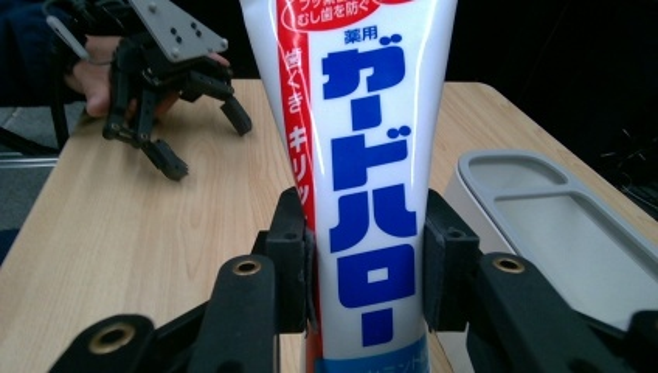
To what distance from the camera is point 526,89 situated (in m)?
1.32

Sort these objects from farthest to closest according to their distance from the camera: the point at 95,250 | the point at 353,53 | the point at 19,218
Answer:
the point at 19,218
the point at 95,250
the point at 353,53

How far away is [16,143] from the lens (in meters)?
1.11

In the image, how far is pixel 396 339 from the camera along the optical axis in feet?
0.28

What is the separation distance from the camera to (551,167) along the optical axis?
20.4 centimetres

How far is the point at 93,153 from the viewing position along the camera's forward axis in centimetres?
33.0

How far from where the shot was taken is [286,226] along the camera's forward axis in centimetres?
7.8

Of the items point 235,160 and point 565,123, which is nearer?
point 235,160

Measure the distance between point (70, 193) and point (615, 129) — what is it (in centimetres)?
168.0

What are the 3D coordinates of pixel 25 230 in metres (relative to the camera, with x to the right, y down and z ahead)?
(-0.233, 0.034, 0.258)

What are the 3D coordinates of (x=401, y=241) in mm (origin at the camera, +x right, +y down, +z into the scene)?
(17, 13, 81)

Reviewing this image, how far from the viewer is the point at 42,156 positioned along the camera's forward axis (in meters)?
1.16

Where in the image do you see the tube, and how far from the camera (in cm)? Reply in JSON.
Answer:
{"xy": [365, 156], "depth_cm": 7.8}

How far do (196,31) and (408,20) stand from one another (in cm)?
26.6

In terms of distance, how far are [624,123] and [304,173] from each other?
169.1 centimetres

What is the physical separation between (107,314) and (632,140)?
1.86 m

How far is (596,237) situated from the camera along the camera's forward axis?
184mm

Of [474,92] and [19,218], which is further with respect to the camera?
[19,218]
